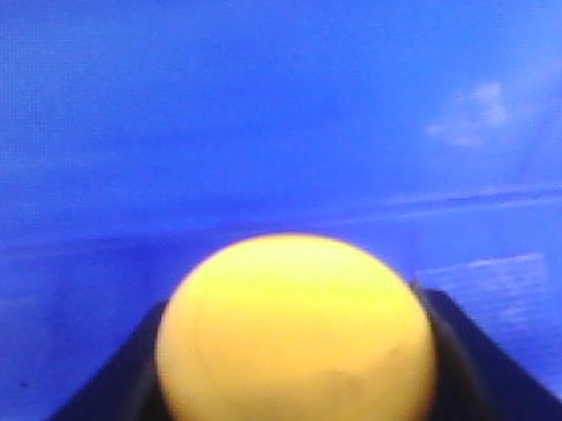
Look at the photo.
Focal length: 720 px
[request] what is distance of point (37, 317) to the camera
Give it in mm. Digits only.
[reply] 183
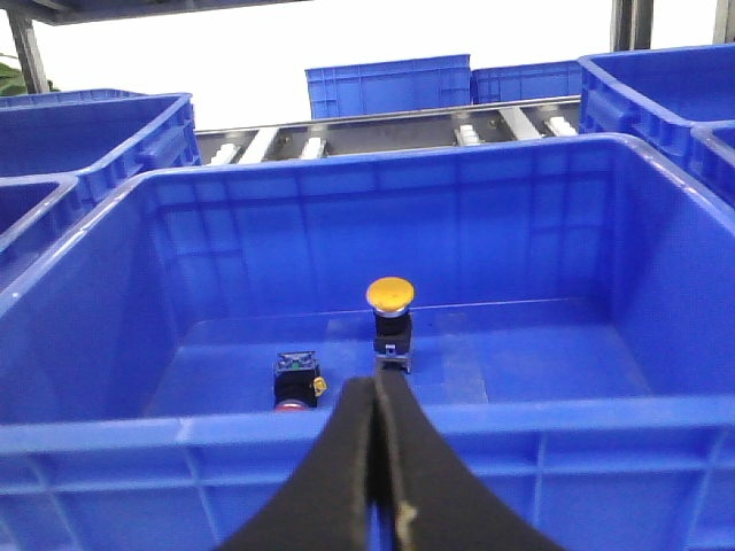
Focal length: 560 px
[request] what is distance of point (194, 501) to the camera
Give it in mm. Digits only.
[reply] 237
